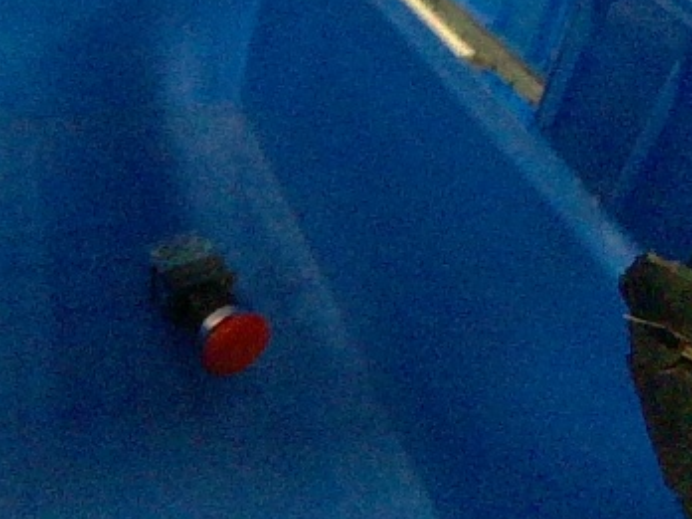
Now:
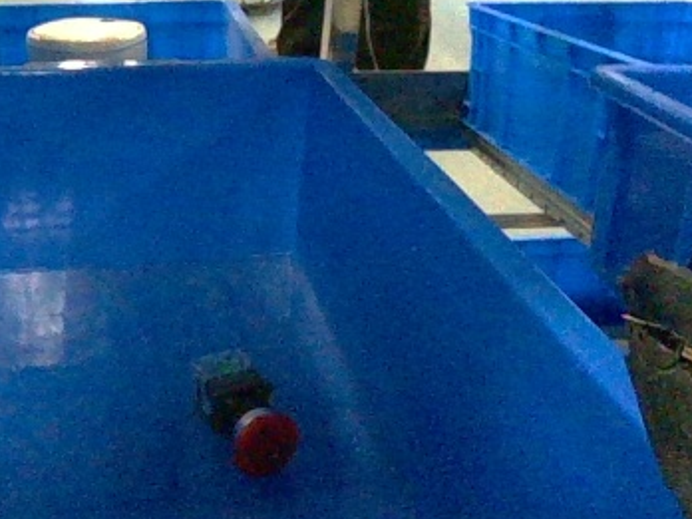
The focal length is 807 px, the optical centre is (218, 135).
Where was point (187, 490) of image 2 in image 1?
[145, 392]
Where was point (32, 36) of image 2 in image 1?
out of view
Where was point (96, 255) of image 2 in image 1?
[16, 104]
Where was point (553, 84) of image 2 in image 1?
out of view
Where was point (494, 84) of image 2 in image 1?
out of view
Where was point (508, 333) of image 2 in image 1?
[561, 279]
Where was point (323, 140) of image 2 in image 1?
out of view
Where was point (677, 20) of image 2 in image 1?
out of view
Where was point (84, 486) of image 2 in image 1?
[29, 390]
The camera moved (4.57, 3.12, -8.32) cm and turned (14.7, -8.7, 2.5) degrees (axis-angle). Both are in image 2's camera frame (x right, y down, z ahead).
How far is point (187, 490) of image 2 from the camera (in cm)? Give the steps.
Match in image 1: (145, 392)
Lens distortion: small
Without the rotation = (145, 392) rotated by (-14.7, 8.7, -2.5) degrees = (285, 647)
Parallax in y = 647 - 490 = 157 px
Pixels from centre = 647 - 135 = 512 px
Depth = (focal length × move down - pixels from centre × move ahead) / parallax = (807 × 3.12 - 512 × (-8.32)) / 157 = (2517.84 - (-4259.84)) / 157 = 6777.68 / 157 = 43.2 cm
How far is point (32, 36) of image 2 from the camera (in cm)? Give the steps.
Match in image 1: out of view, so can't triangulate
Estimated depth ≈ 92.8 cm
